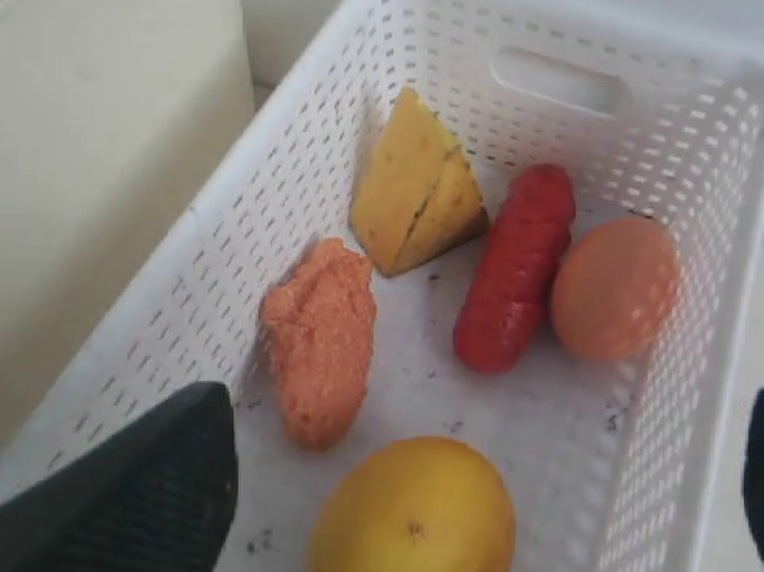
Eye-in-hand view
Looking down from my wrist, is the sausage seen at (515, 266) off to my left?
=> No
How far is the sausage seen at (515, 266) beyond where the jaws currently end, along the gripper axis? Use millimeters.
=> 145
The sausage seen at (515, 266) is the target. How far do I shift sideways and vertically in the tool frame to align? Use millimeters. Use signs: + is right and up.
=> [12, -35]
